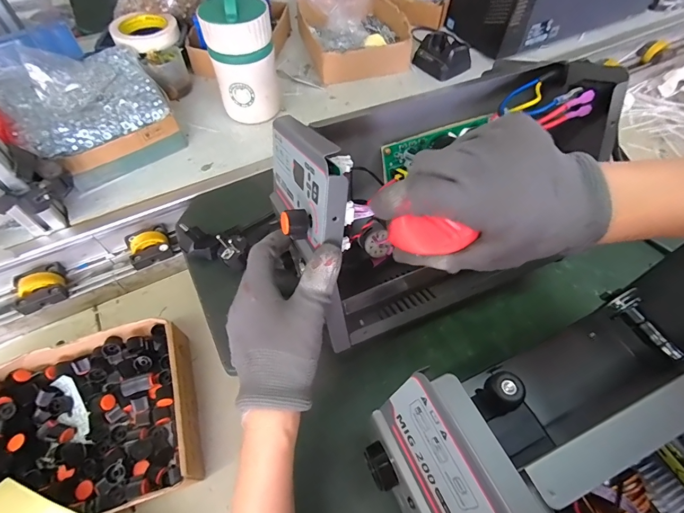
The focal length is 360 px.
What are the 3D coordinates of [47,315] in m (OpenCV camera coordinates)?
(-0.386, 0.077, 0.478)

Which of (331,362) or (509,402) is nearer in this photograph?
(509,402)

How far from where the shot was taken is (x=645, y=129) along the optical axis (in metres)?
0.730

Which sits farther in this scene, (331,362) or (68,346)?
(68,346)

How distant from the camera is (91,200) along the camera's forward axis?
0.505 metres

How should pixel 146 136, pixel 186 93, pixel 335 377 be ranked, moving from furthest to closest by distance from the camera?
1. pixel 186 93
2. pixel 146 136
3. pixel 335 377

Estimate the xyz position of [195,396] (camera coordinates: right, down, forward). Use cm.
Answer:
(-17.3, 16.5, 43.0)

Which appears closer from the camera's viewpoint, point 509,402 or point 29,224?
point 509,402

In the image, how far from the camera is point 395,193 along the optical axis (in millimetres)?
203

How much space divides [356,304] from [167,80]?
0.553 metres

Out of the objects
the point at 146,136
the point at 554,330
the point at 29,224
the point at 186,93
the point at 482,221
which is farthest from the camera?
the point at 186,93

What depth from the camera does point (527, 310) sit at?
0.403 meters

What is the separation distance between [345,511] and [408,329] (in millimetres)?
177

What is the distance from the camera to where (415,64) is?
0.699m

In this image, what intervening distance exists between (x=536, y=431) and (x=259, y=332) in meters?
0.203

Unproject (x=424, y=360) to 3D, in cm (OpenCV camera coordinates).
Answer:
(8.6, 10.8, 38.1)

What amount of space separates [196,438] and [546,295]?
0.413 metres

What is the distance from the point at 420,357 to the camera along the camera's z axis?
1.253 feet

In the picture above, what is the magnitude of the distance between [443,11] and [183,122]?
0.574 m

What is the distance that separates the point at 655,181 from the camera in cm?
21.4

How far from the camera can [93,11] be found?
2.749 feet

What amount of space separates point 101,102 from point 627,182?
617 mm

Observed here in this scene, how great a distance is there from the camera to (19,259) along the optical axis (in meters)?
0.466
